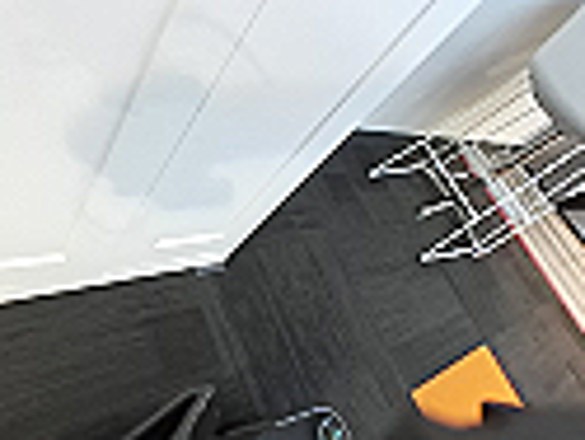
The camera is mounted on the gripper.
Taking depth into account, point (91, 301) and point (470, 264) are 1.83 metres apart.
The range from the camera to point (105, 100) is 0.54 metres.
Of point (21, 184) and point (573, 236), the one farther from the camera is point (573, 236).
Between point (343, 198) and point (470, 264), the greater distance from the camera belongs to point (470, 264).
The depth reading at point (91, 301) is 0.99 metres.
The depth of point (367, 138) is 2.33 metres.
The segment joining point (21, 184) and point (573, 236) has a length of 3.82 metres.
